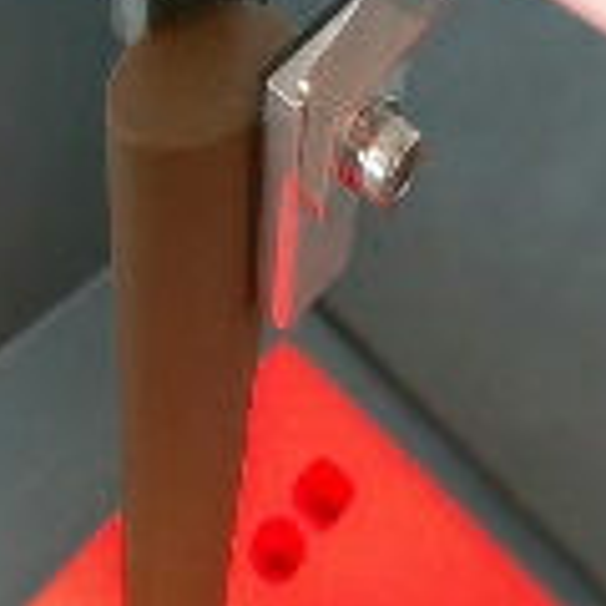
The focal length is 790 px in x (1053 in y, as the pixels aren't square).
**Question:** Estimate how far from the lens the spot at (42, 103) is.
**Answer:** 34.5 cm

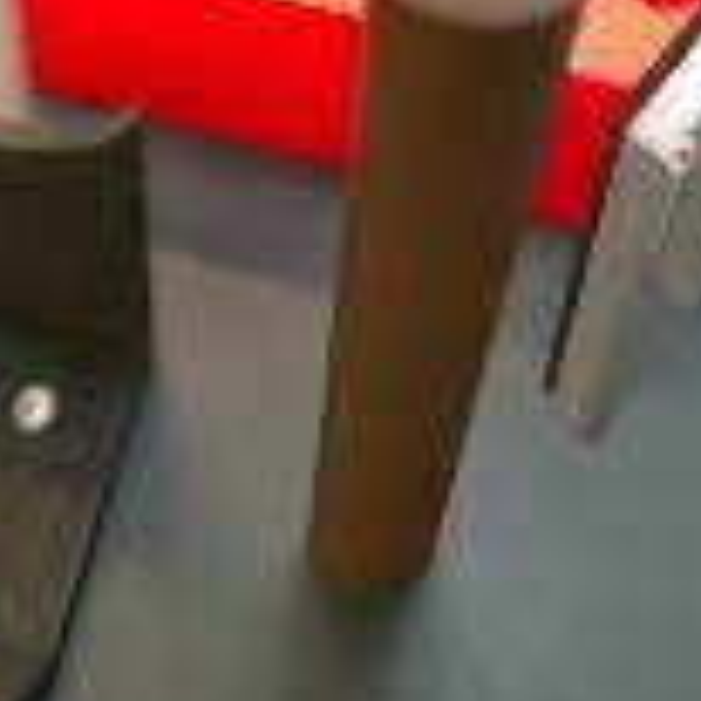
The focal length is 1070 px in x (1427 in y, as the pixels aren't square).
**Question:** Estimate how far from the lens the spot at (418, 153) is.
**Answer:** 17.0 cm

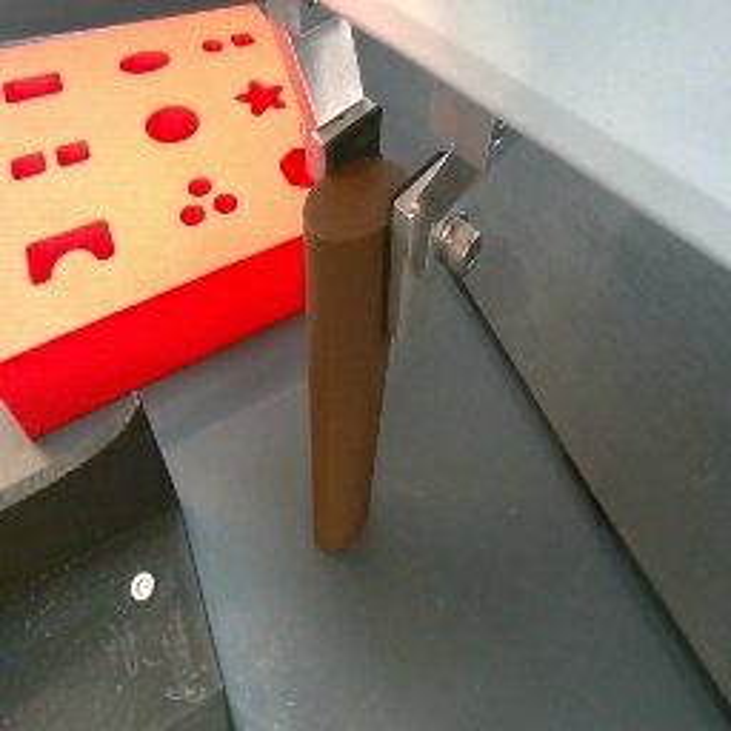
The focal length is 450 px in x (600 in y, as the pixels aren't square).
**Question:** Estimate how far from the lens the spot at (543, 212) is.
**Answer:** 28.5 cm

